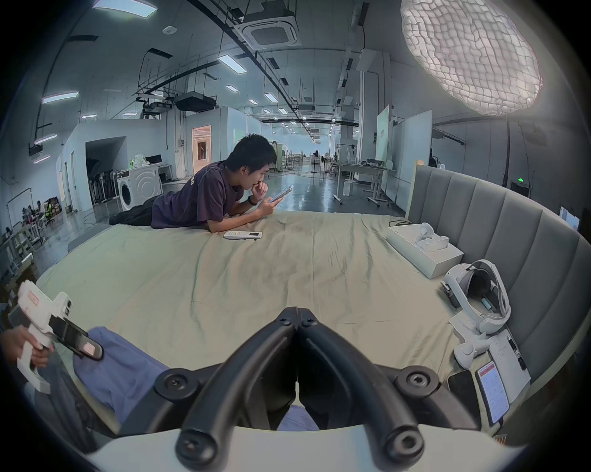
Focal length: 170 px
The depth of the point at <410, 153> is 2495 millimeters.
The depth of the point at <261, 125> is 6322 millimeters.
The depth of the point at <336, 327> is 335 millimeters.
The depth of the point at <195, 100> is 4558 millimeters.
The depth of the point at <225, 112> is 5638 millimeters.
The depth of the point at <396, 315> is 349 millimeters.
